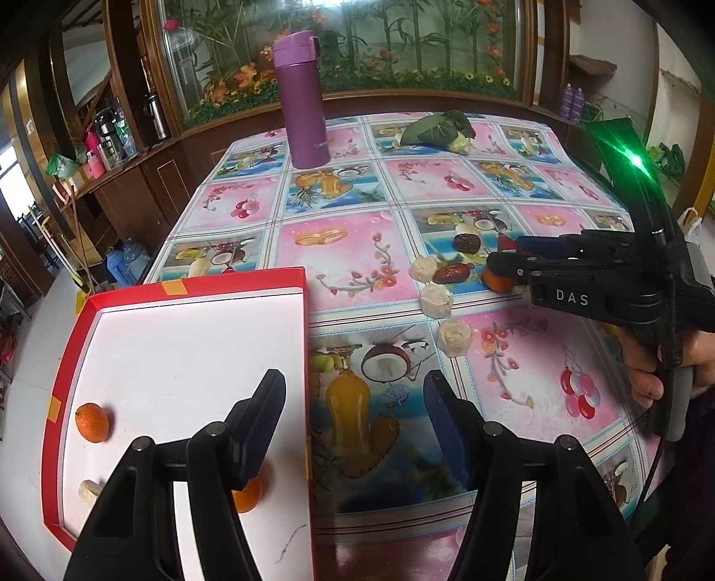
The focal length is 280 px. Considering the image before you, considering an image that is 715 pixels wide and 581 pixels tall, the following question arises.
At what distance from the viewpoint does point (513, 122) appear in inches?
18.11

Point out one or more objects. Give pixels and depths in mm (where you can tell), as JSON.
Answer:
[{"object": "tall purple flask", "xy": [301, 102], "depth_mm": 312}, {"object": "beige chunk", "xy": [90, 491]}, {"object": "fruit-print tablecloth", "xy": [340, 250], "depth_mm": 265}, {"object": "red box", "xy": [67, 357]}]

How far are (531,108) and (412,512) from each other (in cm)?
165.7

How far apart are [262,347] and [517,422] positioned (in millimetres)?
190

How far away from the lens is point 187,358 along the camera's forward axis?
189 mm

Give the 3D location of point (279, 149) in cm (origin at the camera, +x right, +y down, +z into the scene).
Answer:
(-14.5, -29.5, 46.2)

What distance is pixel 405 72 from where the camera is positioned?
3.091 feet

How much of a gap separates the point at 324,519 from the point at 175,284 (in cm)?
21.7

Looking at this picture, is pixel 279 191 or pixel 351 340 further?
pixel 279 191

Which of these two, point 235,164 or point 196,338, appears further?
point 235,164

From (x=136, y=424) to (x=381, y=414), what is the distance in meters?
0.19

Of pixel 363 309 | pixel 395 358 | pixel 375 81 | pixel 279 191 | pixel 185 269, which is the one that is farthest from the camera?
pixel 375 81

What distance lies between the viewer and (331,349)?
0.20 m

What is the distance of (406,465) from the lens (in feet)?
0.47

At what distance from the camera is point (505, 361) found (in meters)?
0.18

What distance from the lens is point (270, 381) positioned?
0.349 feet

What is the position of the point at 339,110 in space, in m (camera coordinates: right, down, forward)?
(-0.067, -0.858, 1.017)

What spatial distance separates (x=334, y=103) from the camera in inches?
38.80
